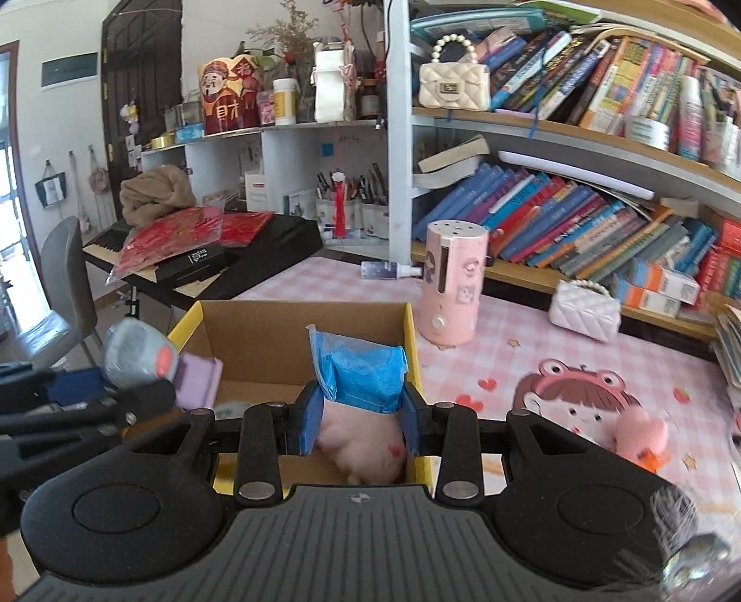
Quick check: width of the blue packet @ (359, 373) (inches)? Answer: 1.5
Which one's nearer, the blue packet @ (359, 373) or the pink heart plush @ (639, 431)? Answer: blue packet
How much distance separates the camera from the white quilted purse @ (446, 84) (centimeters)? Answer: 49.4
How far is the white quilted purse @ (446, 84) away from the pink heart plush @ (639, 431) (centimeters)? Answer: 58.9
